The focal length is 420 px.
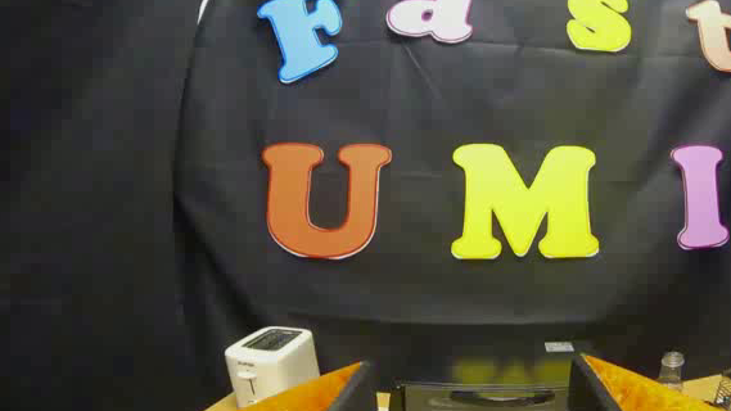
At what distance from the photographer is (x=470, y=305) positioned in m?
0.88

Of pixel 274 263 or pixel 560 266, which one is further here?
pixel 274 263

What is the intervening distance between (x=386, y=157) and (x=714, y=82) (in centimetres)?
89.1

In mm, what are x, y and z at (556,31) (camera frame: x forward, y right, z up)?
(865, 458, 505)

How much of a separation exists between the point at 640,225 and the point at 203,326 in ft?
3.73

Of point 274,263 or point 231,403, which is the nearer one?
point 231,403

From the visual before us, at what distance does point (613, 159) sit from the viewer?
0.81 m

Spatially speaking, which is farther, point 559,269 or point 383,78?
point 383,78

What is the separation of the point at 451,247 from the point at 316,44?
0.68m

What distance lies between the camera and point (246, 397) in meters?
0.68

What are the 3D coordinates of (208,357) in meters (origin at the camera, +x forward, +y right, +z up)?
(1.008, -0.458, -0.464)

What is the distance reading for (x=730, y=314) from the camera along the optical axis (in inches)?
27.41

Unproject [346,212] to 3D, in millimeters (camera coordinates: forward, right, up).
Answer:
(965, -46, -19)

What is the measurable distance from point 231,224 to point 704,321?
121.0 cm

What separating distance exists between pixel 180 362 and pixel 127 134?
632mm

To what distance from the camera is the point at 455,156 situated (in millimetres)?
911

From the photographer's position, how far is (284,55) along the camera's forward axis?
40.12 inches

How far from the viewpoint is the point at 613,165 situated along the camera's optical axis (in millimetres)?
814

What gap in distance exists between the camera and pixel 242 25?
104.6cm

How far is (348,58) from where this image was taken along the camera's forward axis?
3.237 ft

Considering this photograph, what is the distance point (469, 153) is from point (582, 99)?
0.32 meters
